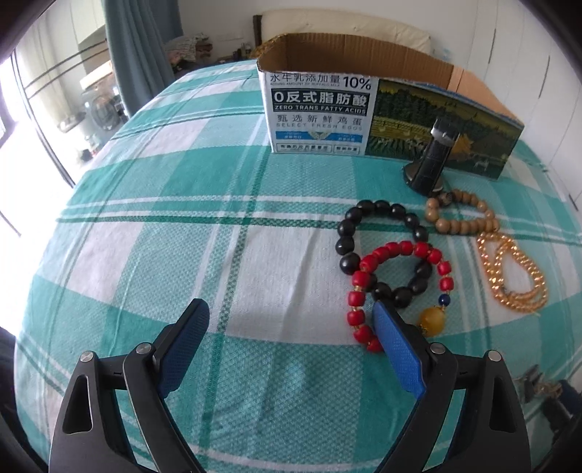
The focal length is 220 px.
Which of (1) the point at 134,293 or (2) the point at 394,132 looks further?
(2) the point at 394,132

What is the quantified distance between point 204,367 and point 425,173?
0.196 m

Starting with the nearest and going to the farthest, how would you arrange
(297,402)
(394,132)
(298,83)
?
1. (297,402)
2. (298,83)
3. (394,132)

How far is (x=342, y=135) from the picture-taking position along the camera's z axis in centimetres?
17.7

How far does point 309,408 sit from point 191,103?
1.371 feet

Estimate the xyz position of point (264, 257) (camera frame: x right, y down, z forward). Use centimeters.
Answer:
(-1.5, 1.0, 14.1)

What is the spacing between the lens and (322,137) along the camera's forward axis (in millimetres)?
182

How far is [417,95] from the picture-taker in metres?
0.129

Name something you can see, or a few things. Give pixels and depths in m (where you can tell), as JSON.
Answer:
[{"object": "open cardboard box", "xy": [320, 109], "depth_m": 0.158}, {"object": "green plaid bedspread", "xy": [182, 254], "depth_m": 0.144}, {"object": "red bead bracelet", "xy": [385, 254]}, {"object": "black watch", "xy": [433, 160], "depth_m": 0.130}, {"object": "black bead bracelet", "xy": [382, 213]}, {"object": "wooden bead bracelet", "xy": [462, 214]}]

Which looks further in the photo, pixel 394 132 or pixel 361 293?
pixel 394 132

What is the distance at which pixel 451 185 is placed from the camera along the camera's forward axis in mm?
174

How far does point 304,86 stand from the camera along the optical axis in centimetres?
14.1

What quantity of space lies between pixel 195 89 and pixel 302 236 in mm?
415

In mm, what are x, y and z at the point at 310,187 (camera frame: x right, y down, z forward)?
(17, -42, 173)

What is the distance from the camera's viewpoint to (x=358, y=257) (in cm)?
12.8

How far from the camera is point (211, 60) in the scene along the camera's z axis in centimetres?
167.8

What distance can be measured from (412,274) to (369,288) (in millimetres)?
38

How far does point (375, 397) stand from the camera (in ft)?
0.299
